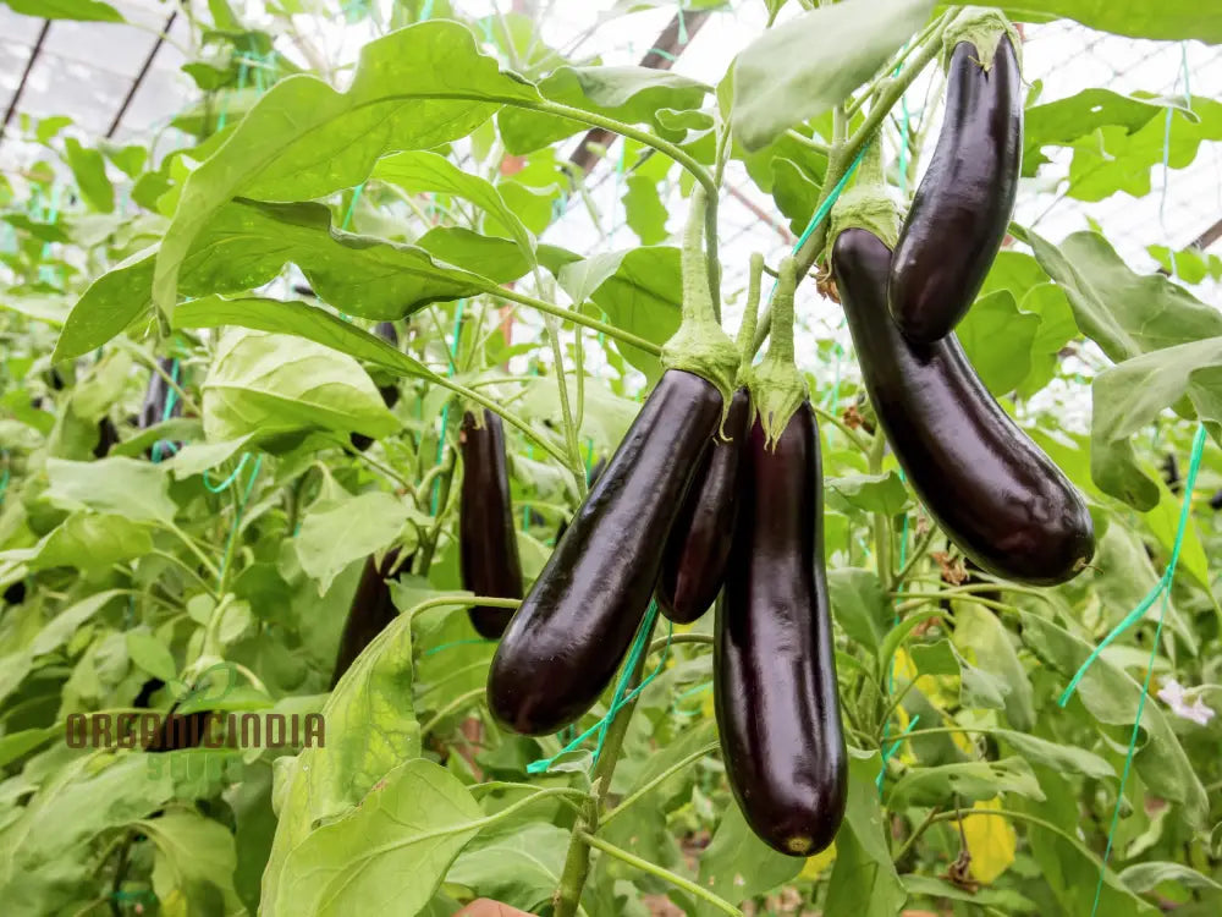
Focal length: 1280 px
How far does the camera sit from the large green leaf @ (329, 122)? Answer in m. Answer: The depth is 0.493 m.
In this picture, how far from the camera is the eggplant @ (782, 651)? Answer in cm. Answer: Roughly 47.0 cm.
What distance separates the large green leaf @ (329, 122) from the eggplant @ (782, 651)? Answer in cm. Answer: Best guess: 26.5 cm.
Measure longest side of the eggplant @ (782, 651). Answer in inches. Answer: Maybe 6.5 in.
